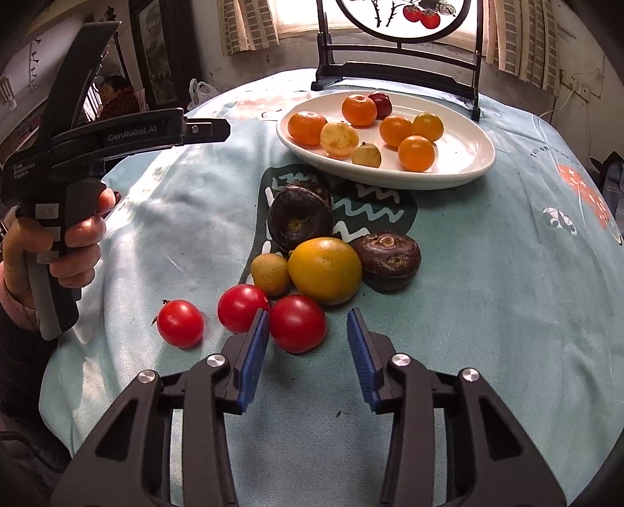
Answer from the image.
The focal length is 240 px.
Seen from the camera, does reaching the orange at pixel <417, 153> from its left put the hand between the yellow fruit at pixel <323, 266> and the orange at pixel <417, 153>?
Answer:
yes
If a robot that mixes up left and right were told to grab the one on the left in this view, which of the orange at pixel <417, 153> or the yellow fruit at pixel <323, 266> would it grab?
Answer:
the orange
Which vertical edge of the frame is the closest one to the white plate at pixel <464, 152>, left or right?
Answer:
right
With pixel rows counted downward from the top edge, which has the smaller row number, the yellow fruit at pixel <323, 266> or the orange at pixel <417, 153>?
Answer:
the orange
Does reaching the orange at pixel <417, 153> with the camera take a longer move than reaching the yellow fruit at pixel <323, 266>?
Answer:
yes
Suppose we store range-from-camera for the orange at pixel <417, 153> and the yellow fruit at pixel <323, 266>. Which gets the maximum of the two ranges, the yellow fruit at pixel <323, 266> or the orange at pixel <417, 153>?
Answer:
the orange
